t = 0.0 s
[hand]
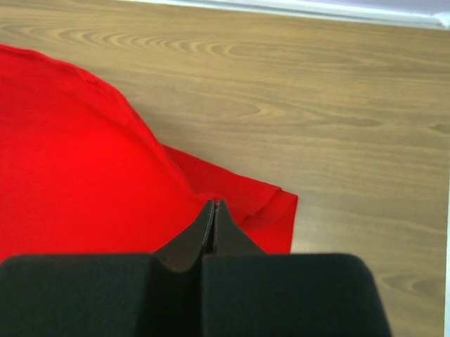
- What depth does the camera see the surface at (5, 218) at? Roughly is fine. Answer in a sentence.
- That's 31 cm.
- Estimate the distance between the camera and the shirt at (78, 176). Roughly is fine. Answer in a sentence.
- The camera is 31 cm from the shirt at (78, 176).
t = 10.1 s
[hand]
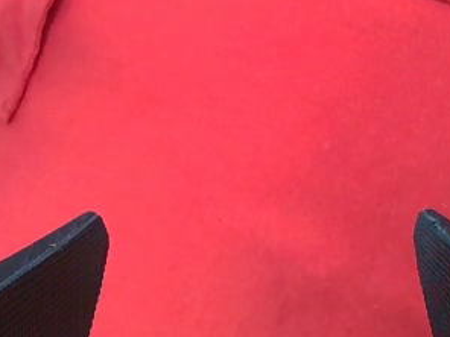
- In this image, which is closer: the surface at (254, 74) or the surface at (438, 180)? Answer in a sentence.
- The nearer one is the surface at (438, 180).
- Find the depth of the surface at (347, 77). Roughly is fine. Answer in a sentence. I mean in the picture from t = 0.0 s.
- It's about 32 cm away.
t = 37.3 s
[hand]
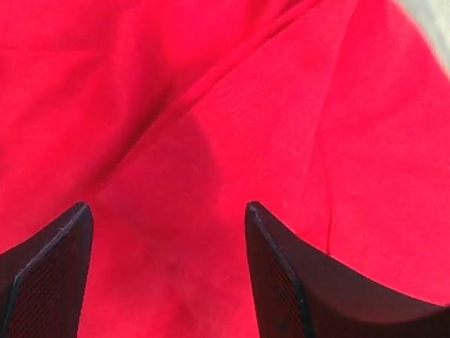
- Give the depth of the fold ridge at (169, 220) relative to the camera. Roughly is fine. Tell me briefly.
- Somewhere near 19 cm.
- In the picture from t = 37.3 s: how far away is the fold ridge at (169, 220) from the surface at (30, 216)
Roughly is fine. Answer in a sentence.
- It comes to 5 cm.
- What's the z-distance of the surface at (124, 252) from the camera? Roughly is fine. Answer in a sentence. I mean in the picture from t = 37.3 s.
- That's 19 cm.
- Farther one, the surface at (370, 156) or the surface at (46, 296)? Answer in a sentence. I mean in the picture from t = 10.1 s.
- It's the surface at (370, 156).
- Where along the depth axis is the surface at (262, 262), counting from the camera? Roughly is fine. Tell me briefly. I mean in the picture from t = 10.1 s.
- Somewhere near 29 cm.
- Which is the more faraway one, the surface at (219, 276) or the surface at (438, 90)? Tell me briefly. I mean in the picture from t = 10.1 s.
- the surface at (219, 276)
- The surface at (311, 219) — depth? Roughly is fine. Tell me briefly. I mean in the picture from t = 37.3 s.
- Maybe 21 cm.
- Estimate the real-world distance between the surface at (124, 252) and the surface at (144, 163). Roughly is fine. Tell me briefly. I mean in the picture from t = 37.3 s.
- Roughly 4 cm.
